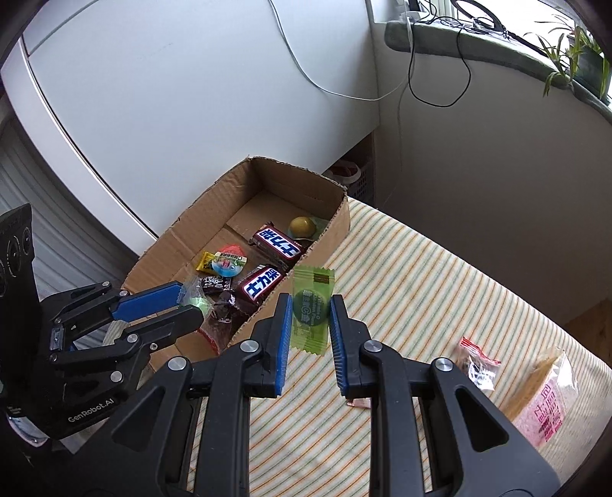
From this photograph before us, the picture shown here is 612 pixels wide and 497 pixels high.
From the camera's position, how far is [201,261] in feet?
0.918

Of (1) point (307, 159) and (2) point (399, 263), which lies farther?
(1) point (307, 159)

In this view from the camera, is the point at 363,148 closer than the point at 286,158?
No

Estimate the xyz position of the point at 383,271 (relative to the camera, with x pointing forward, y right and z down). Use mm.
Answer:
(233, 78, 29)

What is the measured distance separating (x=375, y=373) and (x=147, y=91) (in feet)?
1.107

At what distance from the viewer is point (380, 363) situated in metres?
0.069

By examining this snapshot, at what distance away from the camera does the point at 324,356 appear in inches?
7.86

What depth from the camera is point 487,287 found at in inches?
7.62

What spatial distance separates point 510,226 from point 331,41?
2.046 feet

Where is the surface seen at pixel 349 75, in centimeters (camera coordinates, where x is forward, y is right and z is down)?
(41.6, 9.3, -36.6)

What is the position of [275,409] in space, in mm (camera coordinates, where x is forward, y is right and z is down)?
(178, -30, 154)

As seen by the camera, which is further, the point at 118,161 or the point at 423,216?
the point at 423,216

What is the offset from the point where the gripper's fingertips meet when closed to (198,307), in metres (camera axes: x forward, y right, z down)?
(0.004, -0.069, 0.004)

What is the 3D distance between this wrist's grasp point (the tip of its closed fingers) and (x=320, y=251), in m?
0.093

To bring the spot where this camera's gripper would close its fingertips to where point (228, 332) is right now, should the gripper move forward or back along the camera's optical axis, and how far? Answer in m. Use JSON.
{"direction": "forward", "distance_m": 0.068}

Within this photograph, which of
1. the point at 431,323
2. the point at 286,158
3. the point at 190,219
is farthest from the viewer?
the point at 286,158

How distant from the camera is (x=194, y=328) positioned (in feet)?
0.419

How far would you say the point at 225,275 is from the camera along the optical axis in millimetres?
250

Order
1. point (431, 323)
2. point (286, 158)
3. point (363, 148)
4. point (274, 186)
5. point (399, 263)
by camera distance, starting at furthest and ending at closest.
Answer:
point (363, 148) → point (286, 158) → point (274, 186) → point (399, 263) → point (431, 323)

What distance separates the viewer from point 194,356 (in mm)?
216

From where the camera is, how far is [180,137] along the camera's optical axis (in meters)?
0.263

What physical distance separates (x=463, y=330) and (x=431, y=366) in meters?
0.163

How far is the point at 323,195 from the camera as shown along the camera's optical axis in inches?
10.08

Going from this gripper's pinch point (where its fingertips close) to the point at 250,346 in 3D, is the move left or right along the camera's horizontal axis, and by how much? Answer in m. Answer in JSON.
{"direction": "left", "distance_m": 0.021}

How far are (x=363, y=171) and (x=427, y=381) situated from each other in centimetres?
72.5

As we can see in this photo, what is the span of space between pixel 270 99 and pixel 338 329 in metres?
0.369
